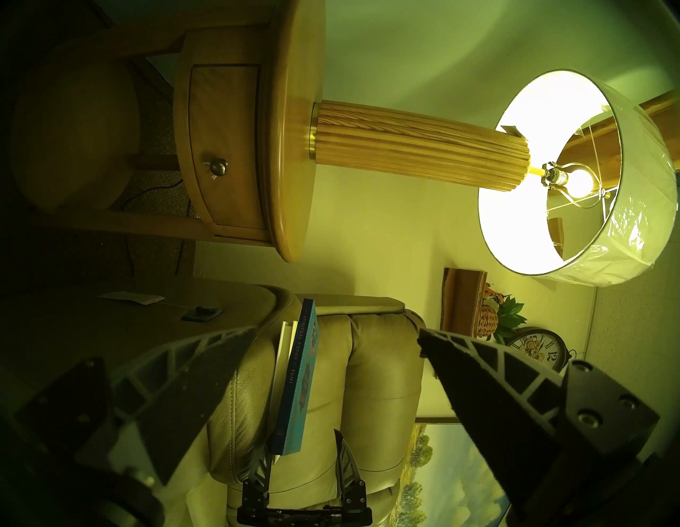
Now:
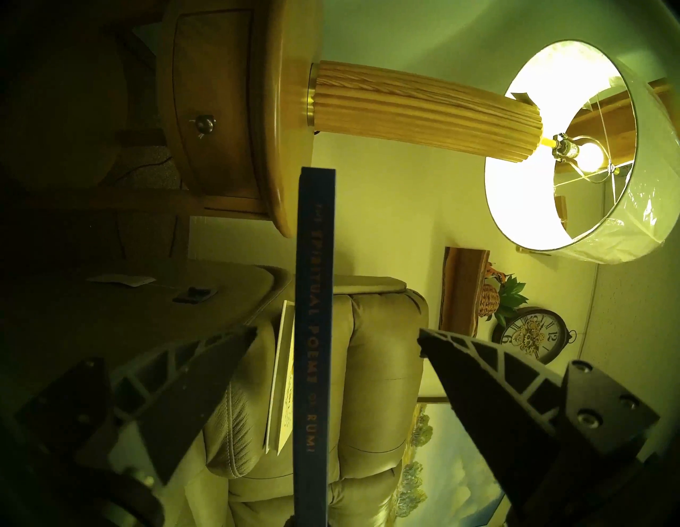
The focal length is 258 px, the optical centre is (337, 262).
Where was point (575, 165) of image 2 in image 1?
[564, 191]
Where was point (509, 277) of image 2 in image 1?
[507, 298]
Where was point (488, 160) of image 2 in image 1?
[480, 188]
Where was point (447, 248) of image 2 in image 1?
[446, 269]
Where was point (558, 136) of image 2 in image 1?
[547, 165]
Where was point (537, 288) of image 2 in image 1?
[535, 308]
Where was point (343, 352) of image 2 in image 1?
[341, 371]
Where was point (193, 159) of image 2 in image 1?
[206, 194]
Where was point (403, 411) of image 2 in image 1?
[401, 430]
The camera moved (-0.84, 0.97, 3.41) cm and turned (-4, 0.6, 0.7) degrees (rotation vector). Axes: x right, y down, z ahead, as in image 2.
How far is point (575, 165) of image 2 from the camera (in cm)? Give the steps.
Same point in image 1: (564, 191)
Lens distortion: too large to triangulate
Estimated depth ≈ 48.1 cm
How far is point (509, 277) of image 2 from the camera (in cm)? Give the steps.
Same point in image 1: (507, 298)
Lens distortion: too large to triangulate
Estimated depth ≈ 121.9 cm
